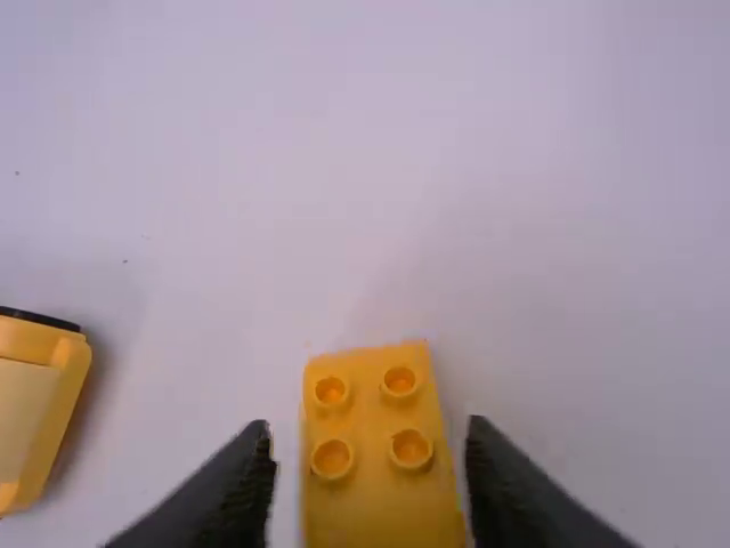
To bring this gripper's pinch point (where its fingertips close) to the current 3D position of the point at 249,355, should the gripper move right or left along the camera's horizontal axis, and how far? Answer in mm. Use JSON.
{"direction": "left", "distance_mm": 39}

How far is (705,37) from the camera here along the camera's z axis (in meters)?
0.153

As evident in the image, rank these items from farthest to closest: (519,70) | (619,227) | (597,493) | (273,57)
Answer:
1. (273,57)
2. (519,70)
3. (619,227)
4. (597,493)

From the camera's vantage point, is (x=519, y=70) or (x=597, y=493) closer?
(x=597, y=493)

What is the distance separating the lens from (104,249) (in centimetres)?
16.9

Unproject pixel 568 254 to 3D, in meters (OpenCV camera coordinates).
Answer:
(0.062, -0.008, 0.137)

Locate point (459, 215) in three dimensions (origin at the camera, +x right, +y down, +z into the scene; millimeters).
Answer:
(31, -21, 148)

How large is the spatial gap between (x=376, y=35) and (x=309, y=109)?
4.2cm

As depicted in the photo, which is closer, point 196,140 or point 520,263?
point 520,263

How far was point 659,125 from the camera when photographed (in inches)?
5.73

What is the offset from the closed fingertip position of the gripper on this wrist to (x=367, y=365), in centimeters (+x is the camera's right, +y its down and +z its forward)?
(0.0, -1.5, 0.9)

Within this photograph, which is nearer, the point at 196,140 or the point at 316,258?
the point at 316,258

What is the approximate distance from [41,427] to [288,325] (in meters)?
0.076

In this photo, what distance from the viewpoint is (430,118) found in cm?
16.2

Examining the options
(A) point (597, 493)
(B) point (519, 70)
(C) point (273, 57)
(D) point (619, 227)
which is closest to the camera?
(A) point (597, 493)

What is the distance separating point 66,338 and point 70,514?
0.182 feet

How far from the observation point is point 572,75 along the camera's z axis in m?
0.157

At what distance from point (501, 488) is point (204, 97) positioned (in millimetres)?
181

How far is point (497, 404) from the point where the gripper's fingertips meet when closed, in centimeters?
4.9

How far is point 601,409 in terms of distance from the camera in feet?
0.401

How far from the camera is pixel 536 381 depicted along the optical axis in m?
0.127

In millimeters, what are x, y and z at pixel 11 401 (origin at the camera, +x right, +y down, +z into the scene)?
(-99, 34, 123)

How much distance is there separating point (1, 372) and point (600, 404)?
0.166m

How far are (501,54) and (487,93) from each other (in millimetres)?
18

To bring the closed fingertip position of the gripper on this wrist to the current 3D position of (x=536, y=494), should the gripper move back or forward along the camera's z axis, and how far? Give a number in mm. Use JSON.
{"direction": "back", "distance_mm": 33}

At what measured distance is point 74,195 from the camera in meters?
0.180

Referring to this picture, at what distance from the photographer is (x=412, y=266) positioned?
14.5 centimetres
